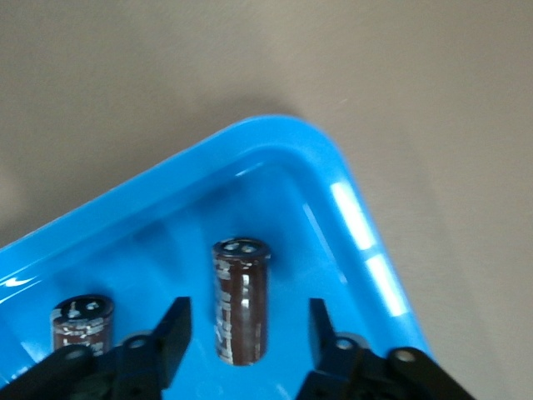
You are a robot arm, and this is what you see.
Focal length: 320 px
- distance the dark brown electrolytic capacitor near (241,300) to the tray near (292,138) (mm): 85
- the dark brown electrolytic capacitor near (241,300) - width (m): 0.026
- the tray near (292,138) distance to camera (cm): 13.5
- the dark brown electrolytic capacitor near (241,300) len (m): 0.070
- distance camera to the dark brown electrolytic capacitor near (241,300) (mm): 164
